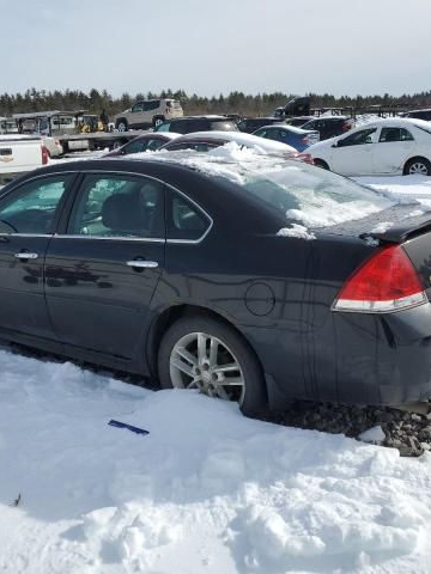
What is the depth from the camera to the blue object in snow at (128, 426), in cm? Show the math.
Opposite edges: (108, 421), (149, 434)
Real size across the view ≈ 24.2 cm
Apparent size = √((149 − 108)² + (434 − 421)²) = 43 px
Focal length ≈ 600 px
Depth = focal length × real size ÷ apparent size = 600 × 24.2 ÷ 43 = 337.7 cm
